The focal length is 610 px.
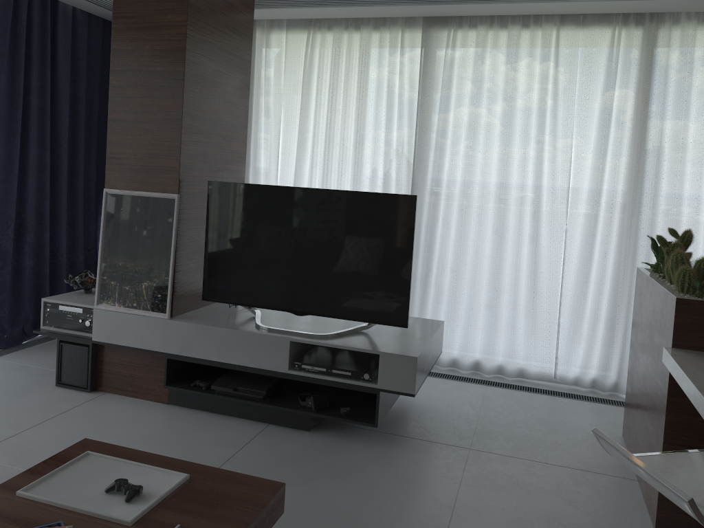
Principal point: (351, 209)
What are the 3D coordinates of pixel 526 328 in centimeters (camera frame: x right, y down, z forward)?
(124, 84, 430)

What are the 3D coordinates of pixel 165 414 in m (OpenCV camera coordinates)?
(-1.02, 1.12, 3.33)

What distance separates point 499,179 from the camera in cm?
431

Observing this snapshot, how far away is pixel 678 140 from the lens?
13.0 ft

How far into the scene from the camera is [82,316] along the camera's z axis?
3.63m

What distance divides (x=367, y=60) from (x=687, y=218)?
2478 mm

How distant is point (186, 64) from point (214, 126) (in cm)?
46

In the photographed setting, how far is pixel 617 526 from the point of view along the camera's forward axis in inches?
98.3

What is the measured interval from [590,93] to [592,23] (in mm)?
475

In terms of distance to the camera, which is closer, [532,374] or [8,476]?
[8,476]

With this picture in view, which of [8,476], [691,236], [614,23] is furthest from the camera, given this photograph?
[614,23]

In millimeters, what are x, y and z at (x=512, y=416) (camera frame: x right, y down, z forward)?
(957, 1236, 3622)

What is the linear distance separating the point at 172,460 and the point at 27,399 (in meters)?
1.80

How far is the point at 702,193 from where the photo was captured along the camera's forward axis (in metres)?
3.96

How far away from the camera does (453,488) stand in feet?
8.92

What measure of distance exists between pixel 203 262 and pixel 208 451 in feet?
3.86

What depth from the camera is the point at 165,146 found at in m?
3.43

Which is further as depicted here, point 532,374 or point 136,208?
point 532,374

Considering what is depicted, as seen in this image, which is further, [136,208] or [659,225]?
[659,225]

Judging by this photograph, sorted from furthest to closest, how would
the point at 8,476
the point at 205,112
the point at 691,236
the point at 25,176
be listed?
the point at 25,176 → the point at 205,112 → the point at 691,236 → the point at 8,476

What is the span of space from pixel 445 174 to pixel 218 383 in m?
2.19

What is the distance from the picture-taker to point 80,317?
3.64 meters

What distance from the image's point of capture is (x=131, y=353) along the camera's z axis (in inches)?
139
